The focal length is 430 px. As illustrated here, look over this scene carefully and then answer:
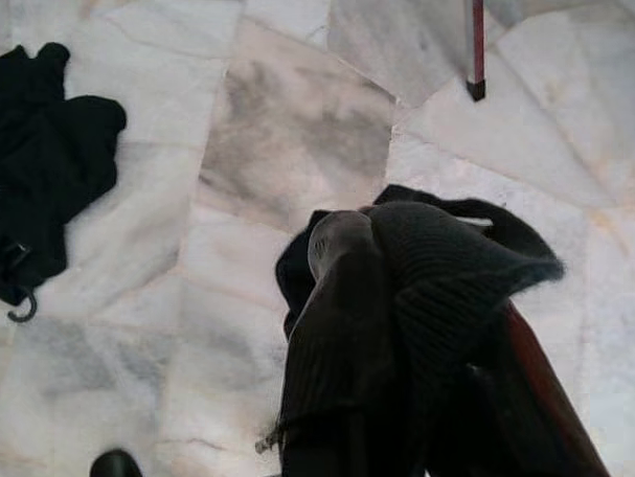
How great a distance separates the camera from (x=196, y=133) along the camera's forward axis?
0.747 metres

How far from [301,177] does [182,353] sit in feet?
1.110

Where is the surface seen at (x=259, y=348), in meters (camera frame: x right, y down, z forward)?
(-0.087, 0.169, 0.652)

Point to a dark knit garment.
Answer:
[463,270]

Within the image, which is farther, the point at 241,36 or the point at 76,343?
the point at 241,36

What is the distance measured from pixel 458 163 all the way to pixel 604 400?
1.377ft

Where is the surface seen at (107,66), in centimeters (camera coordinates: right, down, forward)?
(-39.4, -32.3, 79.8)

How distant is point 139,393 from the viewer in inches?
25.51

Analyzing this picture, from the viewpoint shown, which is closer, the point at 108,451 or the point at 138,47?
the point at 108,451

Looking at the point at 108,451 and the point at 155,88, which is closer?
the point at 108,451

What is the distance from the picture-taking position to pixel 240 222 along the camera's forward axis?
2.301 feet

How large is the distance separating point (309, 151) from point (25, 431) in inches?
24.35

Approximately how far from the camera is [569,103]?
2.387 ft

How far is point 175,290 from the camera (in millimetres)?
680

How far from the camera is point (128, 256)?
2.287ft

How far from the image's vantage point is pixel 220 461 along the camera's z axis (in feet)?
2.035

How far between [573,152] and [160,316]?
2.395 feet

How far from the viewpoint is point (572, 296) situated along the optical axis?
2.146 ft
